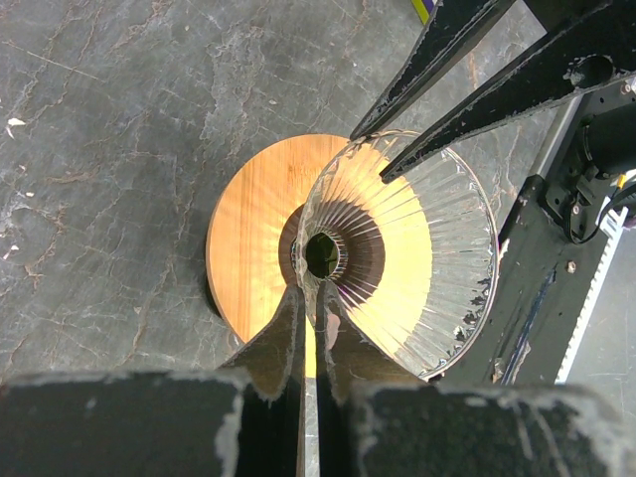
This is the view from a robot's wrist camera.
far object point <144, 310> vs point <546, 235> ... point <546, 235>
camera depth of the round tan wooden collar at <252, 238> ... 7.7 in
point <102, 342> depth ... 9.9 in
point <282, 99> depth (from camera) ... 12.4 in
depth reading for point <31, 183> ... 9.6 in
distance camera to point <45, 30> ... 10.1 in
